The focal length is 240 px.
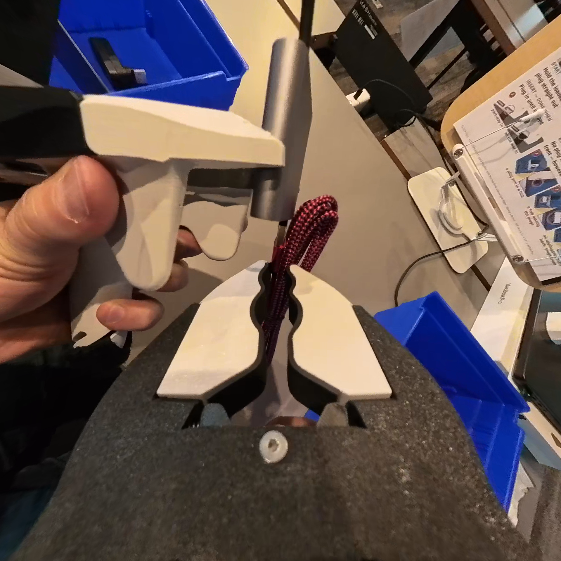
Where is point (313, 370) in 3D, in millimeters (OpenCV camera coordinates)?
(10, 27, 69)

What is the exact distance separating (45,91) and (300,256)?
111 mm

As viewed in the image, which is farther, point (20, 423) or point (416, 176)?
point (416, 176)

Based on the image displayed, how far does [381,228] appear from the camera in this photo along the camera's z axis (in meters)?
0.434

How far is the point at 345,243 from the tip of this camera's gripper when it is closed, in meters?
0.278

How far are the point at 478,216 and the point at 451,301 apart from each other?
10.43 inches

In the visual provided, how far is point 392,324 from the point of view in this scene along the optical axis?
1.019 feet

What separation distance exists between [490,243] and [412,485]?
719 mm

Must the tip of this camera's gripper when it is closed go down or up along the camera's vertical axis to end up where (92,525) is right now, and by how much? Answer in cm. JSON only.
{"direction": "down", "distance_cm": 5.0}

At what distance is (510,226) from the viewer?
14.53 inches

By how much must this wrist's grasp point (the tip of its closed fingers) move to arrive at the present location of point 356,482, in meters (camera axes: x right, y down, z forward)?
(0.017, 0.047, -0.099)

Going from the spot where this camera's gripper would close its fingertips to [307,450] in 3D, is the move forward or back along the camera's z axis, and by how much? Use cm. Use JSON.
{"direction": "back", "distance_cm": 9.5}

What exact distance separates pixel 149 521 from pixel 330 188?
43.6cm

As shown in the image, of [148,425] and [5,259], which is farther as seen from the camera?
[5,259]

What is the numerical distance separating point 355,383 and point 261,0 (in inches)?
27.16

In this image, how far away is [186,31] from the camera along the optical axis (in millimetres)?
295

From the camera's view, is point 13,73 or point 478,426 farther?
point 478,426

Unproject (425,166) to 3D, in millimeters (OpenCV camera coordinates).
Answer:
(331, -258, 536)

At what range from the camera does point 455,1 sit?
1481 millimetres

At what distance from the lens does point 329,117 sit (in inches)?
17.71

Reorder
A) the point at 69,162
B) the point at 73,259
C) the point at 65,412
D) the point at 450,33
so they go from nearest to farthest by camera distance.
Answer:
the point at 69,162 → the point at 73,259 → the point at 65,412 → the point at 450,33

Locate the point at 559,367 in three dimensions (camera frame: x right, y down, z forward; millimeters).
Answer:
(464, 144, 391)

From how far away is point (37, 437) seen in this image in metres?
0.358

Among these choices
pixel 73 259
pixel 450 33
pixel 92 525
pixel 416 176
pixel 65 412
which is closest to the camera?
pixel 92 525

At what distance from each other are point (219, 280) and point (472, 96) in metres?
0.462

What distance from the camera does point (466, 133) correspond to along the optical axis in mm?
366

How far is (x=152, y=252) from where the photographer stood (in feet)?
0.270
